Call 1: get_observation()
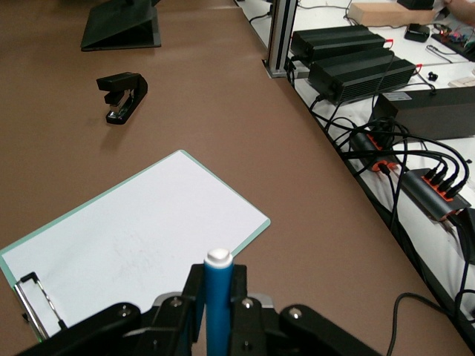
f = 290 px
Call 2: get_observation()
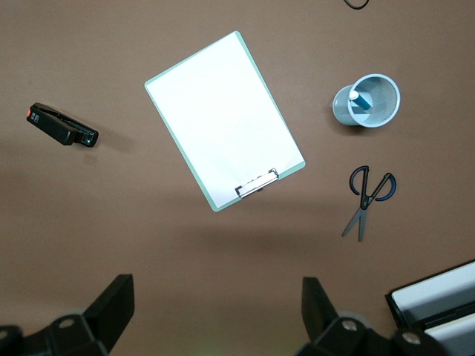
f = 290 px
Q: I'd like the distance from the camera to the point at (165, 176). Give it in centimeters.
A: 62.0
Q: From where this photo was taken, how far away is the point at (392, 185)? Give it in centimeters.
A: 60.2
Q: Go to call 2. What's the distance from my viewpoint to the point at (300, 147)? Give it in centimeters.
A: 60.2
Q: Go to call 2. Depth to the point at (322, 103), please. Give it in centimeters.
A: 58.9
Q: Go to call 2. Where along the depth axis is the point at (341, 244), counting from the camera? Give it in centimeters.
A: 62.5
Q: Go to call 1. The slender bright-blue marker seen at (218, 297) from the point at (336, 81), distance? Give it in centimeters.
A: 62.5
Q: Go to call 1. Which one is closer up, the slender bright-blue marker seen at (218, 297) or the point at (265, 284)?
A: slender bright-blue marker seen at (218, 297)
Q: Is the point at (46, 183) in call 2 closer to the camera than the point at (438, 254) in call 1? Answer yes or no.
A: No.
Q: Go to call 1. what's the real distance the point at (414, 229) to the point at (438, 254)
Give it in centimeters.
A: 4.8
